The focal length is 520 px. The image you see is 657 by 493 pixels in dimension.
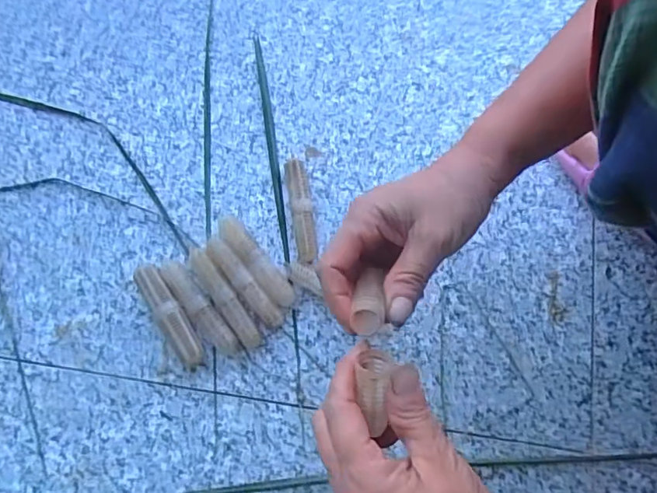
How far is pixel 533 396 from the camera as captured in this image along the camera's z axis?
420mm

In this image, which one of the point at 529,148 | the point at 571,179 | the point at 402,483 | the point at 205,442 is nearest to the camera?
the point at 402,483

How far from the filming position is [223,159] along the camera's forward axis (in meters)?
0.476

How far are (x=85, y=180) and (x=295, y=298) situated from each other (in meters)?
0.221

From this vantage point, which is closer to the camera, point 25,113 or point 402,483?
point 402,483

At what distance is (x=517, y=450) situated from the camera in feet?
1.344

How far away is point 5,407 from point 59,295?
0.096 metres

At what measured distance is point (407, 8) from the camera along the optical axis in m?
0.527

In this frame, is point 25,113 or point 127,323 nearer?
point 127,323

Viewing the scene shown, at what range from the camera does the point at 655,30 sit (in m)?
0.160

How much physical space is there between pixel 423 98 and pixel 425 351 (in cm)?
24.0

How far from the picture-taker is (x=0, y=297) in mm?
438

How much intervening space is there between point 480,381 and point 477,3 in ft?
1.239

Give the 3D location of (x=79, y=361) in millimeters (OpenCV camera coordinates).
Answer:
(-204, 94, 424)

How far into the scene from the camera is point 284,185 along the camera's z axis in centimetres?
47.2

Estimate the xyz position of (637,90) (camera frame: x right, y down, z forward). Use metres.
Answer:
(0.105, -0.053, 0.176)

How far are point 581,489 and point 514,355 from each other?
111 millimetres

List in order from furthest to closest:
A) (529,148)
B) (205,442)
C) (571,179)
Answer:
1. (571,179)
2. (205,442)
3. (529,148)

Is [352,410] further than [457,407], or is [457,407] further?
[457,407]

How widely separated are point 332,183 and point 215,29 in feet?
0.657

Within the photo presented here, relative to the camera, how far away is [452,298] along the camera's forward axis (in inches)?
17.44

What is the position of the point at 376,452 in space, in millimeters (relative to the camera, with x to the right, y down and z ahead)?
(22, 96, 240)

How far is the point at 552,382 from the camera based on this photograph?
0.423 m
